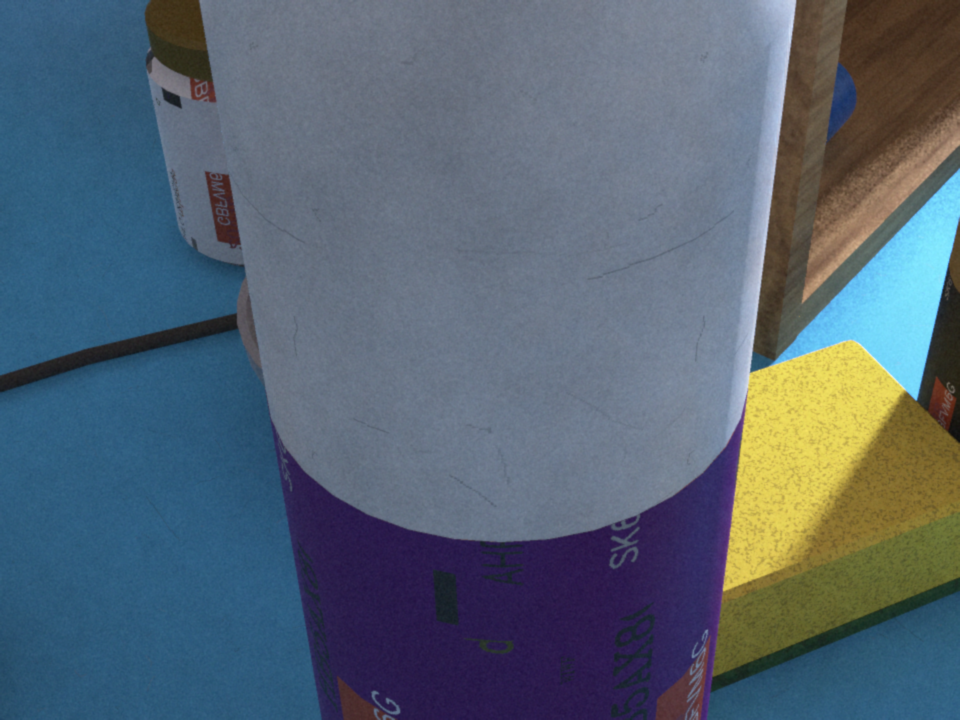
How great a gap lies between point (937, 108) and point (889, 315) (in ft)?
0.397

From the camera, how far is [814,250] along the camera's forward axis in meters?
0.520

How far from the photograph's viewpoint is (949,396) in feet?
1.348

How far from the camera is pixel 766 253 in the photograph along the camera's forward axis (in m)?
0.474

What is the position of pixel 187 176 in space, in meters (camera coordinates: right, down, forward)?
(-0.105, -0.066, 0.521)

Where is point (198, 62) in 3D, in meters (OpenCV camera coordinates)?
(-0.094, -0.100, 0.487)

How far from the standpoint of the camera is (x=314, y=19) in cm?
18.7

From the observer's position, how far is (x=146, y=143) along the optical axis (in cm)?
61.4

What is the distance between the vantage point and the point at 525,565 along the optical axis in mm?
238

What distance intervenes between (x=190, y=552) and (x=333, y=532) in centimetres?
20.2

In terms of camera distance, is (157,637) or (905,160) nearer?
(157,637)

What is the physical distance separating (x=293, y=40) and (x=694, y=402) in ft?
0.282

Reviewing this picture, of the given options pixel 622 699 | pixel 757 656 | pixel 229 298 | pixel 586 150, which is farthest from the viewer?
pixel 229 298

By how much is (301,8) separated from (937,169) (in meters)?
0.422

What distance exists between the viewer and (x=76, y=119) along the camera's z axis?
63.0 centimetres

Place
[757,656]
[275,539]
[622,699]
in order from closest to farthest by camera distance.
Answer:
[622,699] → [757,656] → [275,539]

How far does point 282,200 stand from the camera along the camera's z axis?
0.206 metres

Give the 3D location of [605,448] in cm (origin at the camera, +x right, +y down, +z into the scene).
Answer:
(1.9, 1.4, 22.4)

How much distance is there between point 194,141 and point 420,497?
307 mm

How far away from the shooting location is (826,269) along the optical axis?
1.679ft

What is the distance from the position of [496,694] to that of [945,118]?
0.404 m

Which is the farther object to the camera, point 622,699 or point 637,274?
point 622,699
